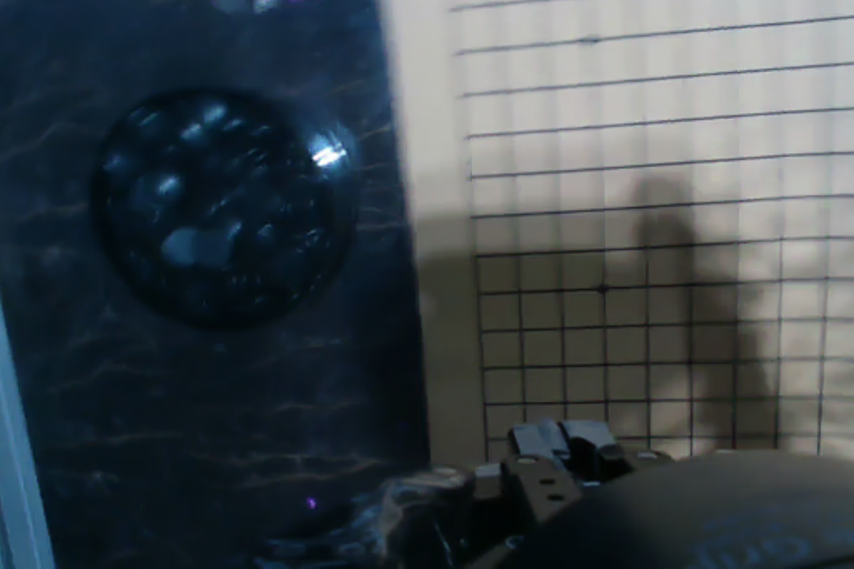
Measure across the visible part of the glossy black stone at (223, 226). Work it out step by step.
Real size ≈ 12.0 cm
Endpoints: (223, 92), (223, 326)
Size in the image = 326 − 92 = 234 px
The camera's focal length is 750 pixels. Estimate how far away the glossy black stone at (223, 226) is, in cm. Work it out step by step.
Depth = focal length × real size ÷ size in the image = 750 × 12.0 ÷ 234 = 38.5 cm
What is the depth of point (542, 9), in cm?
40.1
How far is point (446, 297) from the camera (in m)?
0.44
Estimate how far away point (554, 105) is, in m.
0.41
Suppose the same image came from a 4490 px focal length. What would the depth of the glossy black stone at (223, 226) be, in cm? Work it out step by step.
Depth = focal length × real size ÷ size in the image = 4490 × 12.0 ÷ 234 = 230.3 cm
